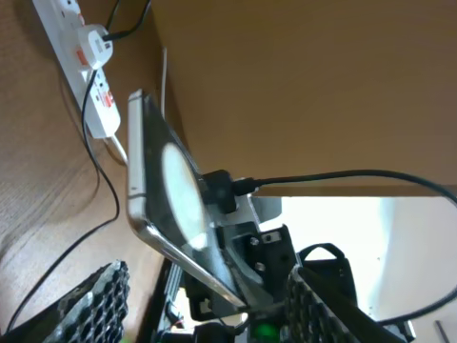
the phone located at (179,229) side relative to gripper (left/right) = left
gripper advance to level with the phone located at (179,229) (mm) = 32
